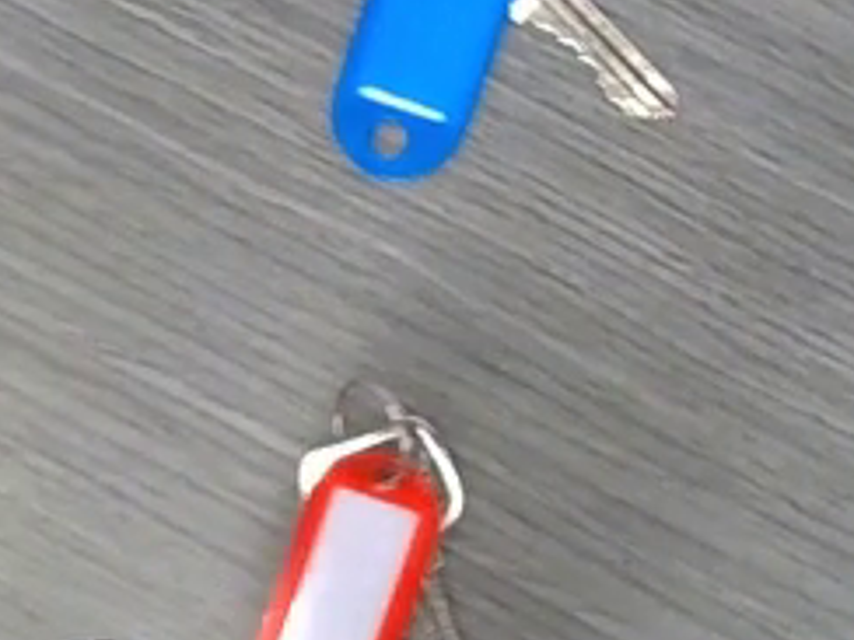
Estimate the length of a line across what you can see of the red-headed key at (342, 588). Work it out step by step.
Real span: about 2.2 cm
Endpoints: (284, 569), (414, 613)
Apparent span = sqrt((414 - 284)^2 + (613 - 569)^2) = 137 px
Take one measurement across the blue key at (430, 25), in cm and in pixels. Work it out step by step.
Real span: about 2.2 cm
Endpoints: (364, 2), (496, 49)
Apparent span = sqrt((496 - 364)^2 + (49 - 2)^2) = 140 px
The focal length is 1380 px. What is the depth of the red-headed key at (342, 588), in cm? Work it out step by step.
Depth = focal length * real span / apparent span = 1380 * 2.2 / 137 = 22.2 cm
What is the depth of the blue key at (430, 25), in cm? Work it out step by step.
Depth = focal length * real span / apparent span = 1380 * 2.2 / 140 = 21.7 cm
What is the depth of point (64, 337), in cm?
23.1
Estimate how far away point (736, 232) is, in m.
0.216
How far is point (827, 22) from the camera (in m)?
0.213
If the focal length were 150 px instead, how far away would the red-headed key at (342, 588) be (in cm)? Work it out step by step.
Depth = focal length * real span / apparent span = 150 * 2.2 / 137 = 2.4 cm
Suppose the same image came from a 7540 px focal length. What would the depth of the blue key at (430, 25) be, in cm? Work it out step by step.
Depth = focal length * real span / apparent span = 7540 * 2.2 / 140 = 118.5 cm
